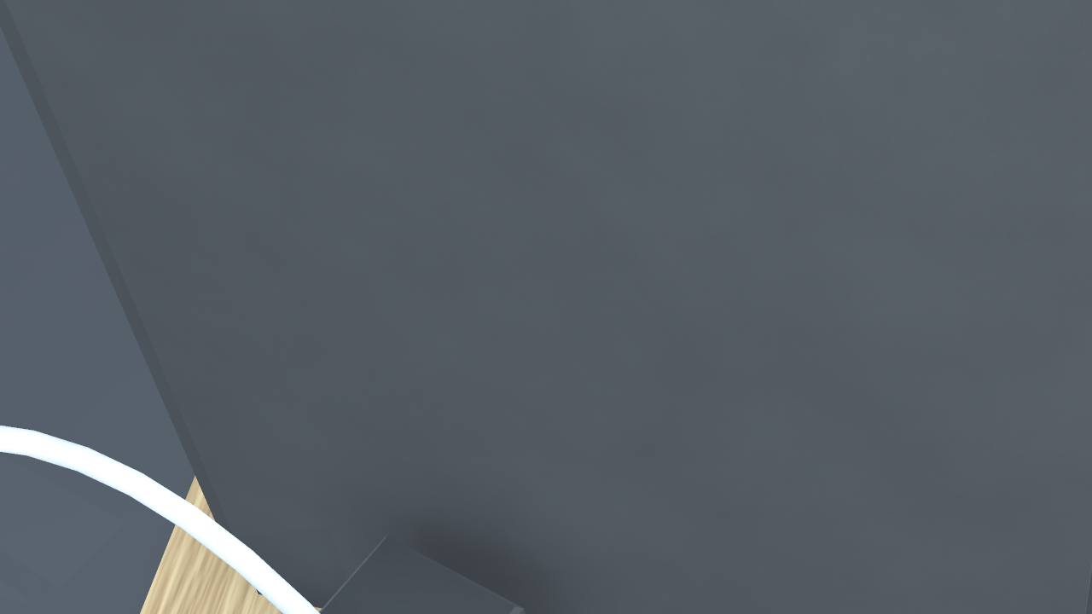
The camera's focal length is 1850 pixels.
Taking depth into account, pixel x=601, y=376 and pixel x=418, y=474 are 10.2cm apart.
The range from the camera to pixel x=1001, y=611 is 58.3cm.
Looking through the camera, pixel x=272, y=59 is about 50.7cm away.
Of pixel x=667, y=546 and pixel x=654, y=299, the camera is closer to pixel x=654, y=299.
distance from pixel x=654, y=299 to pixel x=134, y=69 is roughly 16.3cm
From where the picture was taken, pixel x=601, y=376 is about 56.2cm away.
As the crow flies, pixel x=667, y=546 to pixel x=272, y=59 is 21.8cm.
